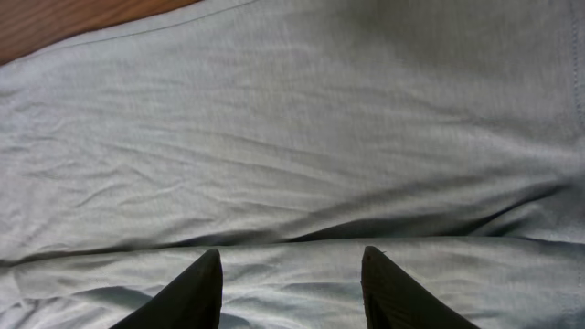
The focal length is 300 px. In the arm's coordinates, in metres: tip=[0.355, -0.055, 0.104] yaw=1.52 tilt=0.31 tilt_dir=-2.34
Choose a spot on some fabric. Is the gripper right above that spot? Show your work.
Fabric: pixel (293, 132)
Spot straight below the gripper: (330, 177)
Gap right in the picture ≈ -0.027 m
Gap up in the picture ≈ 0.031 m
Picture right, in the arm's axes = (cos(yaw), sin(yaw)) = (cos(1.52), sin(1.52)) = (0.051, 0.999)
Picture up, in the arm's axes = (-sin(yaw), cos(yaw)) = (-0.999, 0.051)
Move = gap right × picture right + gap up × picture up = -0.027 × (0.051, 0.999) + 0.031 × (-0.999, 0.051) = (-0.032, -0.025) m
Goal = tip + move = (0.355, -0.055) + (-0.032, -0.025) = (0.323, -0.080) m
Length of the move = √((-0.032)² + (-0.025)²) = 0.041 m
Lined up (within 0.02 m)? 0.041 ≥ 0.02, so no
